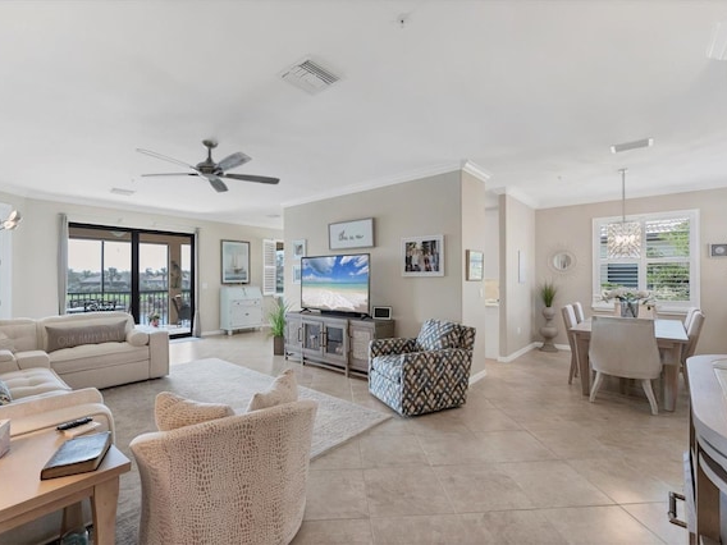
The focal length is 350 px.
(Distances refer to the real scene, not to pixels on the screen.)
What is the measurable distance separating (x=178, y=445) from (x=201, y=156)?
11.2 feet

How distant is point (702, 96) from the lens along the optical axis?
2.63 metres

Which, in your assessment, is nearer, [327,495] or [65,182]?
[327,495]

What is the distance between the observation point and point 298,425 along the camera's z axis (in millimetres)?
1593

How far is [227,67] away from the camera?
223 centimetres

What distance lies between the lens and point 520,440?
280cm

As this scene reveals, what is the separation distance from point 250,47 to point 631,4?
2.00 m

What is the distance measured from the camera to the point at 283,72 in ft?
7.49

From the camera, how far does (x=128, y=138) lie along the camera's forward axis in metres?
3.37

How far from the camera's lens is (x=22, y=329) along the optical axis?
149 inches

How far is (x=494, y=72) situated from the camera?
7.56 feet

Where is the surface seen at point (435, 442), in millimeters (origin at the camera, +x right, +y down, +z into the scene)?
(567, 1331, 2771)

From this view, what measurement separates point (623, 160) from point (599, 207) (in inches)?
84.4

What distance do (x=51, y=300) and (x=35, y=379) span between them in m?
3.77

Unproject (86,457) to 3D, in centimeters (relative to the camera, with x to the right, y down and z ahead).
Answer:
(-97, 65, 123)

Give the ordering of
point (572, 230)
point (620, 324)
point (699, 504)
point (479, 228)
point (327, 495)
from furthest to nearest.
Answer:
1. point (572, 230)
2. point (479, 228)
3. point (620, 324)
4. point (327, 495)
5. point (699, 504)

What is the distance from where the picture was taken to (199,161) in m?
4.04

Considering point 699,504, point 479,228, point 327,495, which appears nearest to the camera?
point 699,504

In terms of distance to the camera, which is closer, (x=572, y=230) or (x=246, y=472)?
(x=246, y=472)

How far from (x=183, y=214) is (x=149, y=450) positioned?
23.0 ft

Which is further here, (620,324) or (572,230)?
(572,230)

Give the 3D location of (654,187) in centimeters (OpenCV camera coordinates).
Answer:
(438, -128, 533)

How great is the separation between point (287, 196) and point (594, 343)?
4713 millimetres
